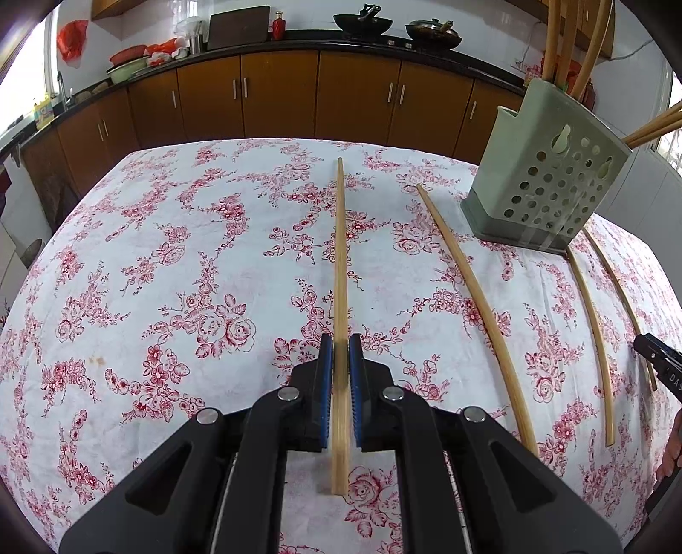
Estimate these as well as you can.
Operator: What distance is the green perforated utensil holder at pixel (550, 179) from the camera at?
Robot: around 5.6 inches
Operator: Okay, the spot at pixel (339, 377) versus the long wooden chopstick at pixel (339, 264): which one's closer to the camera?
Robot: the spot at pixel (339, 377)
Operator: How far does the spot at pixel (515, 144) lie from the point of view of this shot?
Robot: around 5.4 inches
